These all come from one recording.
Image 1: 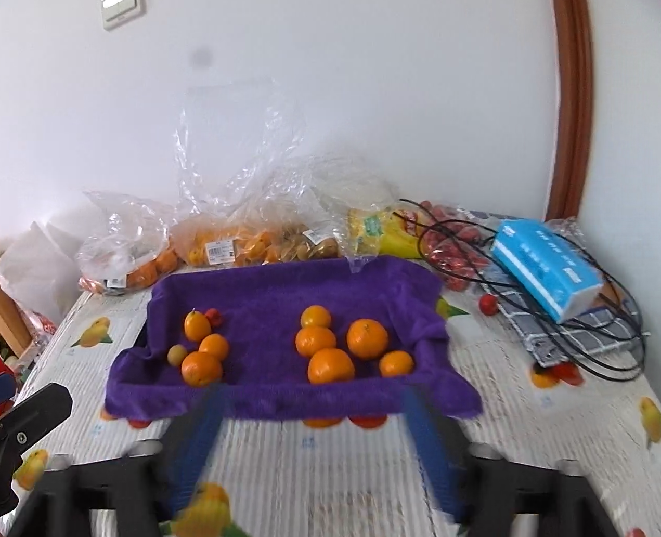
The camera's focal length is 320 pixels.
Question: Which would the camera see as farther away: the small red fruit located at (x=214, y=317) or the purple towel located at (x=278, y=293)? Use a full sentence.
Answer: Of the small red fruit located at (x=214, y=317) and the purple towel located at (x=278, y=293), the more distant from the viewpoint is the purple towel.

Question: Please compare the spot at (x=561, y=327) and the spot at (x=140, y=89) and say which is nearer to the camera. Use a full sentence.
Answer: The nearer to the camera, of the spot at (x=561, y=327) and the spot at (x=140, y=89), is the spot at (x=561, y=327).

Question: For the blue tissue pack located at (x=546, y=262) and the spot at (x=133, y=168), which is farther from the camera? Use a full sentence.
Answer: Looking at the blue tissue pack located at (x=546, y=262) and the spot at (x=133, y=168), the one further back is the spot at (x=133, y=168).

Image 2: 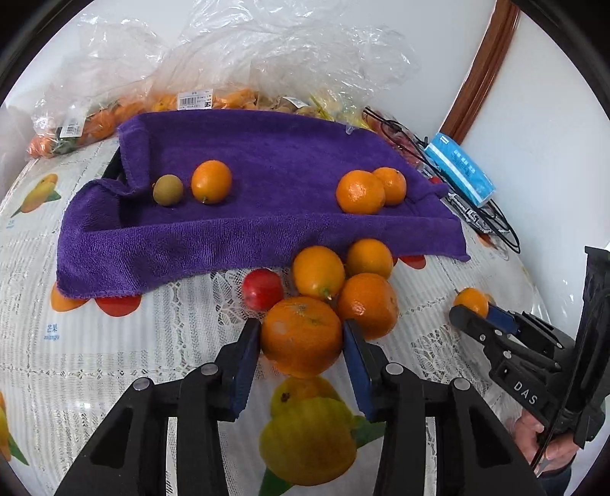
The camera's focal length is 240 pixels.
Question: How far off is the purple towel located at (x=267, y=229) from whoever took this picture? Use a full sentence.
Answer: The purple towel located at (x=267, y=229) lies at roughly 132 mm from the camera.

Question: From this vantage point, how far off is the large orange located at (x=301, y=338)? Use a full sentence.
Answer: The large orange located at (x=301, y=338) sits 100 mm from the camera.

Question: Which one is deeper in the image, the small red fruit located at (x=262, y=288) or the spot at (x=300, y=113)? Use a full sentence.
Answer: From the camera's viewpoint, the farther of the spot at (x=300, y=113) and the small red fruit located at (x=262, y=288) is the spot at (x=300, y=113).

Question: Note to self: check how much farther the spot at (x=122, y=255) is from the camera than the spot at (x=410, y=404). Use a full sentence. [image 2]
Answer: Relative to the spot at (x=410, y=404), the spot at (x=122, y=255) is further back by 41 mm.

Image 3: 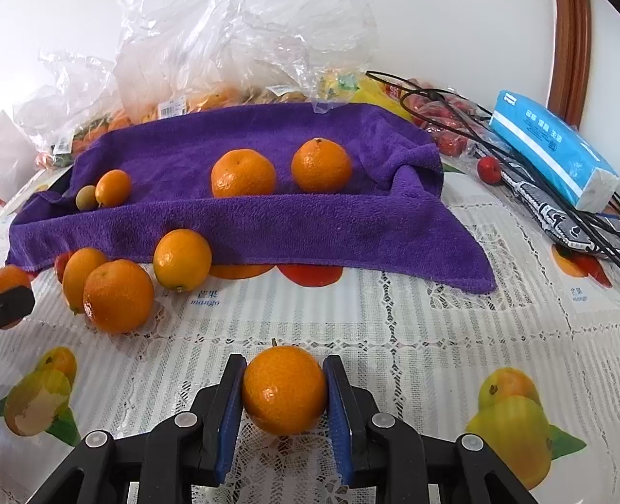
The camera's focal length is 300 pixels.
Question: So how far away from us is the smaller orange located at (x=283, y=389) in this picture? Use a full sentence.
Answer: The depth of the smaller orange located at (x=283, y=389) is 89 mm.

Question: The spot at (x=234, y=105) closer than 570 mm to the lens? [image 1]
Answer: Yes

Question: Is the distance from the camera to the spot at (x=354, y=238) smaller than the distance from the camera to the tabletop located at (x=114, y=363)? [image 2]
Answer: No

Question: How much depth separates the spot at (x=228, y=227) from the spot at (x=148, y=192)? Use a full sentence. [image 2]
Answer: The difference in camera distance, the spot at (x=148, y=192) minus the spot at (x=228, y=227), is 29 mm.

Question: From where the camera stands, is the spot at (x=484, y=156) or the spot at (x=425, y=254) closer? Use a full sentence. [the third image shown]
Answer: Of the two, the spot at (x=484, y=156) and the spot at (x=425, y=254), the one nearest the camera is the spot at (x=425, y=254).

